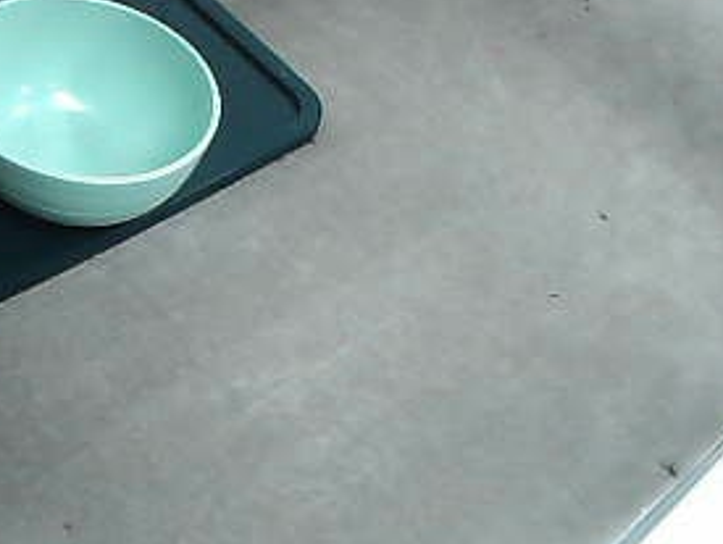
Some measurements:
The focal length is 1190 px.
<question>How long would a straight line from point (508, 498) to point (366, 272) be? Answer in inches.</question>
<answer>5.3</answer>
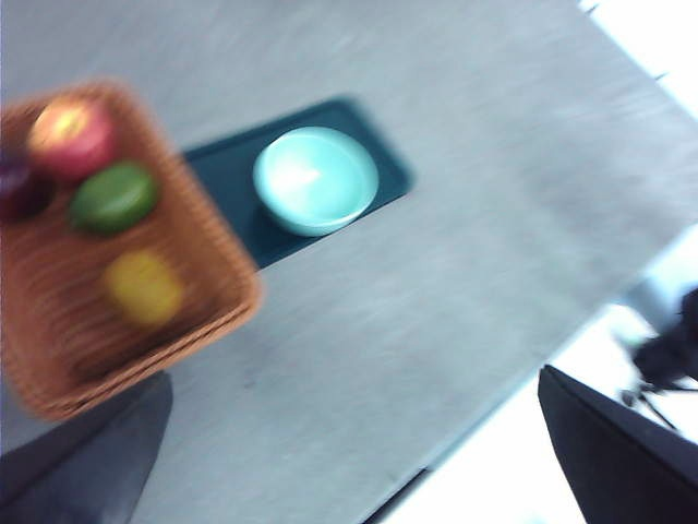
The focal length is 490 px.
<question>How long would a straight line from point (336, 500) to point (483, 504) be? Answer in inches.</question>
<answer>5.5</answer>
